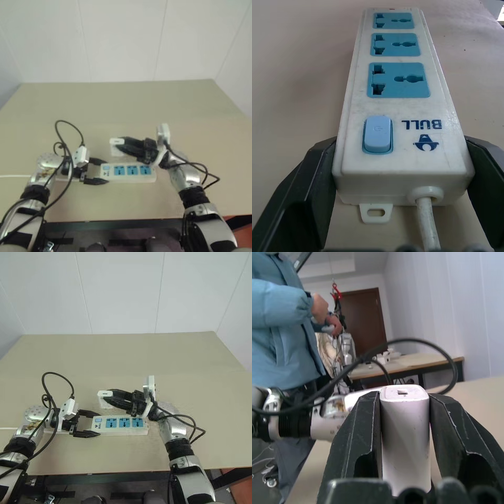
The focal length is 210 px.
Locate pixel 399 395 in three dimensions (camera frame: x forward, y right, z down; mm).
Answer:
(91, 9, 8)

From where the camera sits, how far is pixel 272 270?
77.7cm

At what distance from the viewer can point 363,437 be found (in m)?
0.063

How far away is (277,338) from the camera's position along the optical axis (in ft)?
2.513

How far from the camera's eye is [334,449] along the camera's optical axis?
6.1 centimetres

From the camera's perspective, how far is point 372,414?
0.236 feet

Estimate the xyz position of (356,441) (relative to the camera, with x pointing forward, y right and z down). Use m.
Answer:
(0.062, -0.006, 0.019)

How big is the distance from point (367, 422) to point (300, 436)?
25.0 centimetres

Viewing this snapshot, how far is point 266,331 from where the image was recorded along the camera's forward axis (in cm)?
75.3

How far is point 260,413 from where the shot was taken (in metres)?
0.234

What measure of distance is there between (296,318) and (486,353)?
0.931 metres

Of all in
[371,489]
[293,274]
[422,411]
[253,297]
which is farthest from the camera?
[293,274]

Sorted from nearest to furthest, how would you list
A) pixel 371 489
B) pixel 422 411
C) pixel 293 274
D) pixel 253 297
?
1. pixel 371 489
2. pixel 422 411
3. pixel 253 297
4. pixel 293 274

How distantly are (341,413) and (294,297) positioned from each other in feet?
1.802

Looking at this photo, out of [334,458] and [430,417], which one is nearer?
[334,458]

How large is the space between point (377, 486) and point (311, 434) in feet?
0.837

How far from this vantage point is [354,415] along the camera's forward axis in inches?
2.84

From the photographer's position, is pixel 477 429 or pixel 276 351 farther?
pixel 276 351

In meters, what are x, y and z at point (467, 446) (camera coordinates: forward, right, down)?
(0.060, 0.026, 0.020)

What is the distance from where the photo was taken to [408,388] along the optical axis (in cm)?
9.8

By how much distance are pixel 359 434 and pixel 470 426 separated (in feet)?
0.116

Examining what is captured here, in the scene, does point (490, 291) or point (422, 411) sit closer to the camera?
point (422, 411)

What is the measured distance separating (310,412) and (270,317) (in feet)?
1.696
